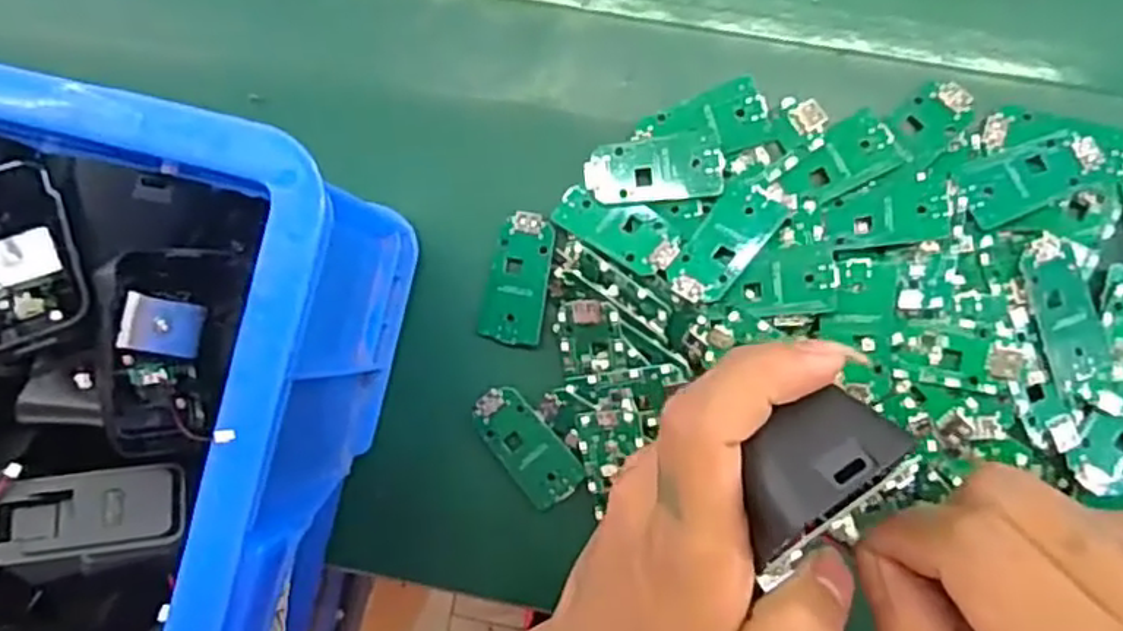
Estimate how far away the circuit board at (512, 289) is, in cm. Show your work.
Opposite edges: (528, 212), (506, 346)
True size ≈ 6.6 cm
Size in pixels = √((528 − 506)² + (346 − 212)²) = 136 px
Focal length ≈ 840 px
Distance from the camera = focal length × true size ÷ size in pixels = 840 × 6.6 ÷ 136 = 40.8 cm
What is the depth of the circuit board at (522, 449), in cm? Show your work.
Opposite edges: (483, 393), (569, 499)
True size ≈ 6.7 cm
Size in pixels = √((569 − 483)² + (499 − 393)²) = 136 px
Distance from the camera = focal length × true size ÷ size in pixels = 840 × 6.7 ÷ 136 = 41.4 cm
